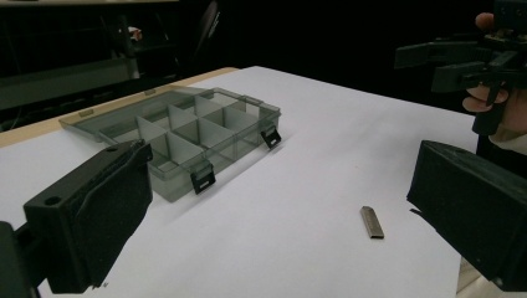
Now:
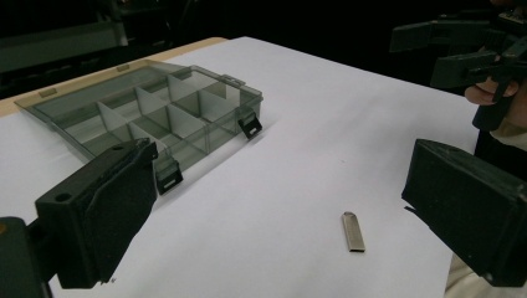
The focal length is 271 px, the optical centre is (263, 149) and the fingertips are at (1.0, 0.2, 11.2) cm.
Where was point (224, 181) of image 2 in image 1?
[251, 183]
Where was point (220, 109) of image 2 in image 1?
[243, 123]
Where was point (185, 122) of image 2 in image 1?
[214, 133]
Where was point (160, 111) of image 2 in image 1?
[192, 123]
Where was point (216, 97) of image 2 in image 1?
[240, 112]
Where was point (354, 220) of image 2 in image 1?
[371, 212]
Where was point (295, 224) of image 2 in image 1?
[319, 216]
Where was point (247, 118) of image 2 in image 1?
[269, 130]
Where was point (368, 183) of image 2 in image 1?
[381, 183]
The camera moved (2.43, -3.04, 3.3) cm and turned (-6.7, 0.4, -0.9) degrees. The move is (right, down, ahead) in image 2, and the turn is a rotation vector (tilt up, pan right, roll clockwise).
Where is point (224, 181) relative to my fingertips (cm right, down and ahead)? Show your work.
Match in image 1: (251, 183)
Lens distortion: small
With the camera's turn undone = (251, 183) rotated by (6.7, -0.4, 0.9) degrees = (249, 151)
Parallax in y = 151 − 181 = -30 px
Pixels from centre = 151 − 149 = 2 px
Depth = (focal length × move down − pixels from centre × move ahead) / parallax = (271 × (-3.04) − 2 × 3.3) / (-30) = (-823.84 − 6.6) / (-30) = -830.44 / (-30) = 27.7 cm
Right of the camera = (x − centre x) × depth / focal length = (224 − 263) × 27.7 / 271 = -4.0 cm
Down from the camera = (y − centre y) × depth / focal length = (181 − 149) × 27.7 / 271 = 3.3 cm
Offset = (right, down, depth) − fingertips = (-4.0, 3.3, 27.7) − (1.0, 0.2, 11.2) = (-5.0, 3.1, 16.5) cm
Between the fingers? no
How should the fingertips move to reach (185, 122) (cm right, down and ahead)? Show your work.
Match in image 1: (214, 133)
Lens distortion: small
With the camera's turn undone = (214, 133) rotated by (6.7, -0.4, 0.9) degrees = (212, 100)
Parallax in x = 212 − 185 = 27 px
Pixels from centre = 212 − 263 = -51 px
Depth = (focal length × move right − pixels from centre × move ahead) / parallax = (271 × 2.43 − (-51) × 3.3) / 27 = (658.53 − (-168.3)) / 27 = 826.83 / 27 = 30.6 cm
Right of the camera = (x − centre x) × depth / focal length = (185 − 263) × 30.6 / 271 = -8.8 cm
Down from the camera = (y − centre y) × depth / focal length = (122 − 149) × 30.6 / 271 = -3.0 cm
Offset = (right, down, depth) − fingertips = (-8.8, -3.0, 30.6) − (1.0, 0.2, 11.2) = (-9.8, -3.2, 19.4) cm
Between the fingers? no
